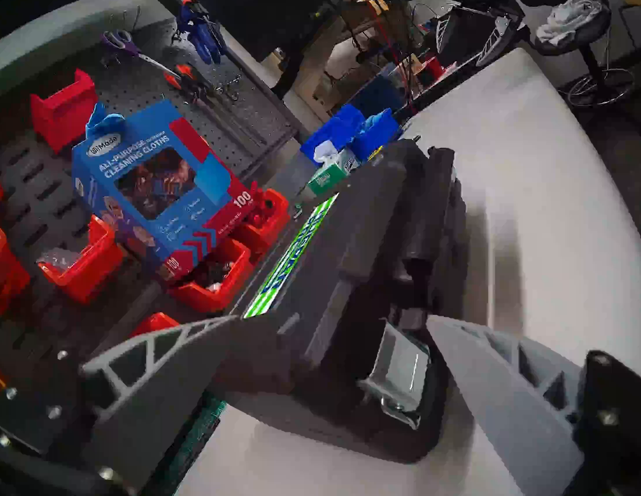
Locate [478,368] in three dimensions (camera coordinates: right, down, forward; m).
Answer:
(0.045, 0.035, 0.076)

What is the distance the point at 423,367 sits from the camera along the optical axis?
141mm

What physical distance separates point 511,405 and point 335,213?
0.208 metres

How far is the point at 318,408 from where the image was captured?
0.127 meters

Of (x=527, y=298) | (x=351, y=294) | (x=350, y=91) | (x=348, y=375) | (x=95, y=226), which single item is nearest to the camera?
(x=348, y=375)

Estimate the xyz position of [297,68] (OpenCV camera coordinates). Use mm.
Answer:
(-72, -537, 800)

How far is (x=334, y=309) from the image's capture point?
143mm

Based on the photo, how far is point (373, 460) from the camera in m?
0.180

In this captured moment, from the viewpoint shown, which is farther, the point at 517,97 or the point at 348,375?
the point at 517,97

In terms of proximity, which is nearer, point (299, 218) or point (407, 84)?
point (299, 218)

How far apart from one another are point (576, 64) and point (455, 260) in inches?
102.34

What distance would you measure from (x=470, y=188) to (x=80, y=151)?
51.1cm

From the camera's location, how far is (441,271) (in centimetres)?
17.0

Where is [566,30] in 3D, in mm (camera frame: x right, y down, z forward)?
(1184, -1054, 981)

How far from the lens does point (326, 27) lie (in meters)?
0.900

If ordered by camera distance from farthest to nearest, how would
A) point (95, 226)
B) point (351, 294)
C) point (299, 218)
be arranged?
point (95, 226) → point (299, 218) → point (351, 294)

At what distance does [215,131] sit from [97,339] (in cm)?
54.8

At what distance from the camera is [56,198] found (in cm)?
45.1

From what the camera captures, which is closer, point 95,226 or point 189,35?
point 95,226

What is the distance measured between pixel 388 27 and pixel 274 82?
79.4 centimetres

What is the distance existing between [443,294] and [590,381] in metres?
0.127

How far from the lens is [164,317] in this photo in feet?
1.226

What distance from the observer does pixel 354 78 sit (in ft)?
3.982
